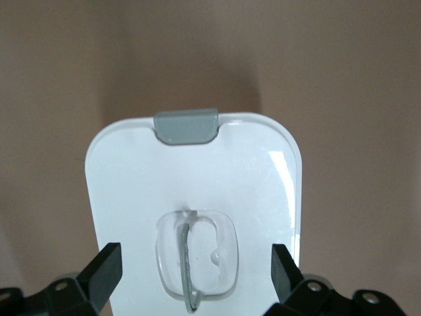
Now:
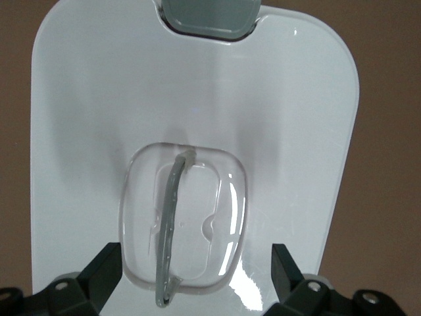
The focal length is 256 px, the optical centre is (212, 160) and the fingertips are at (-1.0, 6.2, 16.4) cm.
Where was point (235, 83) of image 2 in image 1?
[213, 168]
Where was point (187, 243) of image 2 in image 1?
[203, 269]
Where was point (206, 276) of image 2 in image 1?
[220, 287]
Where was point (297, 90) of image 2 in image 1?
[256, 163]
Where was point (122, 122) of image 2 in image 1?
[146, 203]
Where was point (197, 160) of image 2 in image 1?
[199, 217]
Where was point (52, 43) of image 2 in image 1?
[95, 165]
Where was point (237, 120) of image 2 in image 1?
[219, 190]
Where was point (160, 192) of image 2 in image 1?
[178, 239]
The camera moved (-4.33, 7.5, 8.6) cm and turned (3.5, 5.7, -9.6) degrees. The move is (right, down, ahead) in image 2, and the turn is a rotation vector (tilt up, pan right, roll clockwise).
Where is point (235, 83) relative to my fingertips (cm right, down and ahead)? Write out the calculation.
Same point in image 1: (213, 168)
Lens distortion: small
With the camera's turn undone = (213, 168) rotated by (-3.5, -5.7, 9.6) degrees = (185, 182)
Parallax in y = 182 - 83 = 99 px
Pixels from centre = 182 - 160 = 22 px
Depth = (focal length × move down - pixels from centre × move ahead) / parallax = (256 × 7.5 - 22 × 8.6) / 99 = (1920 - 189.2) / 99 = 1730.8 / 99 = 17.5 cm
Right of the camera = (x - centre x) × depth / focal length = (235 - 212) × 17.5 / 256 = 1.6 cm
Down from the camera = (y - centre y) × depth / focal length = (83 - 160) × 17.5 / 256 = -5.3 cm
From the fingertips = (right, down, depth) - fingertips = (1.6, -5.3, 17.5) - (-1.0, 6.2, 16.4) = (2.6, -11.5, 1.1) cm
Between the fingers? no
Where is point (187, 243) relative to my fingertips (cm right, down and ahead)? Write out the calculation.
Same point in image 1: (203, 269)
Lens distortion: small
With the camera's turn undone = (203, 269) rotated by (-3.5, -5.7, 9.6) degrees = (157, 284)
Parallax in y = 284 - 243 = 41 px
Pixels from centre = 284 - 160 = 124 px
Depth = (focal length × move down - pixels from centre × move ahead) / parallax = (256 × 7.5 - 124 × 8.6) / 41 = (1920 - 1066.4) / 41 = 853.6 / 41 = 20.8 cm
Right of the camera = (x - centre x) × depth / focal length = (187 - 212) × 20.8 / 256 = -2.0 cm
Down from the camera = (y - centre y) × depth / focal length = (243 - 160) × 20.8 / 256 = 6.7 cm
From the fingertips = (right, down, depth) - fingertips = (-2.0, 6.7, 20.8) - (-1.0, 6.2, 16.4) = (-1.0, 0.5, 4.4) cm
Between the fingers? no
